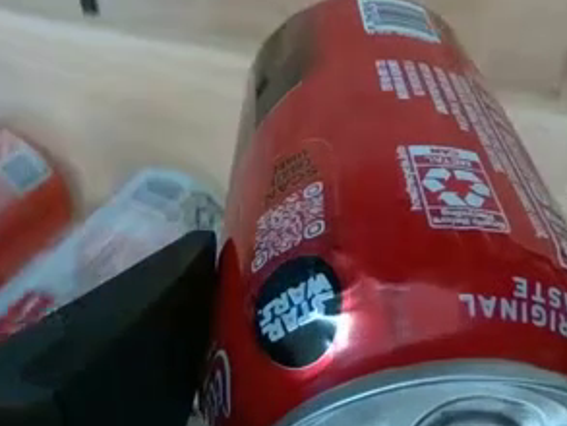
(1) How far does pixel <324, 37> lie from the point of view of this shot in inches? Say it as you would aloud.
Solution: Six inches.
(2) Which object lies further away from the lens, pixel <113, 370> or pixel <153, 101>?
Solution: Pixel <153, 101>.
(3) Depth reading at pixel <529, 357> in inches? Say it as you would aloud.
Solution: Three inches.
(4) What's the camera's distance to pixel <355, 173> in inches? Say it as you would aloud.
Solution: Four inches.
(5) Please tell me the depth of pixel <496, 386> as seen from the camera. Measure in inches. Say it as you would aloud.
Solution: Three inches.
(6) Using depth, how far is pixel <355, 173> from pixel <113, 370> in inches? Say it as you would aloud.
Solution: Two inches.
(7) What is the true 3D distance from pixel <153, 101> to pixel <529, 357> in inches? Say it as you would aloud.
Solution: Nine inches.
